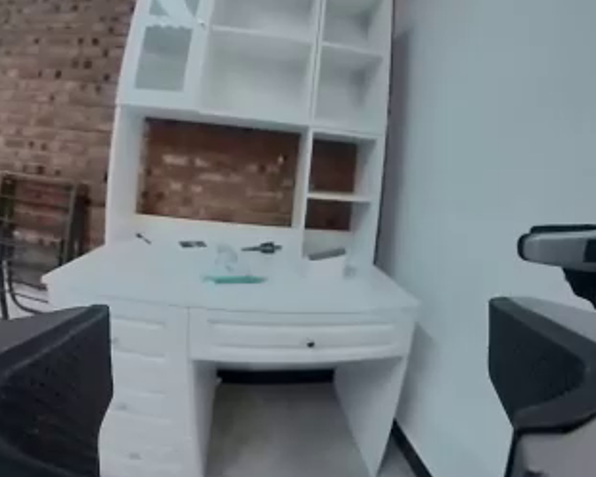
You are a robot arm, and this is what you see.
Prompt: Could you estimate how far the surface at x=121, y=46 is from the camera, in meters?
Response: About 1.056 m from the camera.

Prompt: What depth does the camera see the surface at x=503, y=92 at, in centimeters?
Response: Its depth is about 67.6 cm.

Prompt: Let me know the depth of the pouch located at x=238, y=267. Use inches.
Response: I'd estimate 35.4 in.

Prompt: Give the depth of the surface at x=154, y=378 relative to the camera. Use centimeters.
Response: About 73.7 cm from the camera.

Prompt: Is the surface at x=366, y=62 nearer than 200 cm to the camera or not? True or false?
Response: true

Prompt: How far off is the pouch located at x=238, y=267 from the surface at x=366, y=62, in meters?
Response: Just about 0.952 m.

